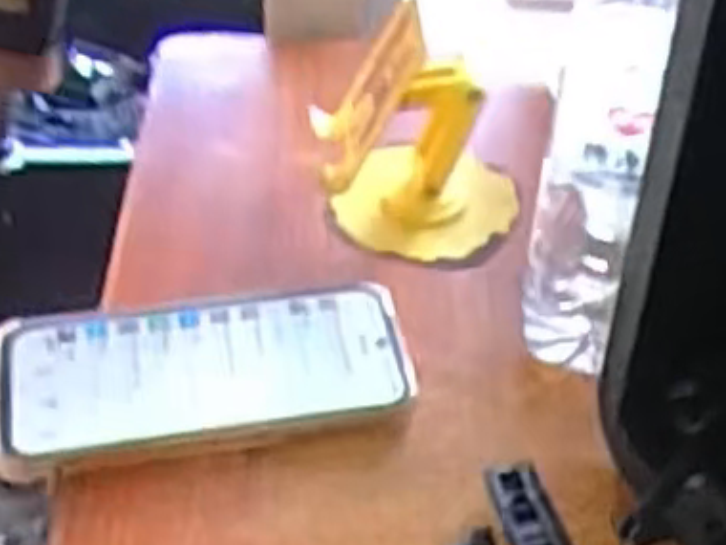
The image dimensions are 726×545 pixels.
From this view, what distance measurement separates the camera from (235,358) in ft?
1.834

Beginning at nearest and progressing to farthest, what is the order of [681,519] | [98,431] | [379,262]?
[681,519], [98,431], [379,262]

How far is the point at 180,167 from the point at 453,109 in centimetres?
16.0

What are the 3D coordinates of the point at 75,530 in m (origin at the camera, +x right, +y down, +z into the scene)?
(-0.108, 0.097, 0.498)

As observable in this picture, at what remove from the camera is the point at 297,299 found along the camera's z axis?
575mm

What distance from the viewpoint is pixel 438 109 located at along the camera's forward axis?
59.5 centimetres

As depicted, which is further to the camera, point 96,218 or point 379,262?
point 96,218

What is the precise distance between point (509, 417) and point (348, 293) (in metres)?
0.090

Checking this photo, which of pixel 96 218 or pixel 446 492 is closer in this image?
pixel 446 492

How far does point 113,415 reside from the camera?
20.88 inches

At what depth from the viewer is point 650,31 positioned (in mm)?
508

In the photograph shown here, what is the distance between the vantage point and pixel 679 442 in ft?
1.557

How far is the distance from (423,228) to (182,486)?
19.3 cm

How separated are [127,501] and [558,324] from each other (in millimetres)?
197

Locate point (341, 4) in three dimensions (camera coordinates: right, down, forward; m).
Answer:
(-0.013, -0.163, 0.799)

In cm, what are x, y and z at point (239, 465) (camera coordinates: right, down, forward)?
(-4.9, 7.7, 52.1)

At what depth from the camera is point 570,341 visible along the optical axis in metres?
0.566

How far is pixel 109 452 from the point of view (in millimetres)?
517

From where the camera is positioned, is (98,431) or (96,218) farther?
(96,218)

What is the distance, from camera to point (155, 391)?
1.784 ft

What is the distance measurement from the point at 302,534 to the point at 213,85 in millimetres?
301

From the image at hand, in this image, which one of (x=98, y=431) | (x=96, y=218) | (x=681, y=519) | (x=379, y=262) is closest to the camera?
(x=681, y=519)

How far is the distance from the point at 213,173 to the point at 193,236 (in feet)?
0.112
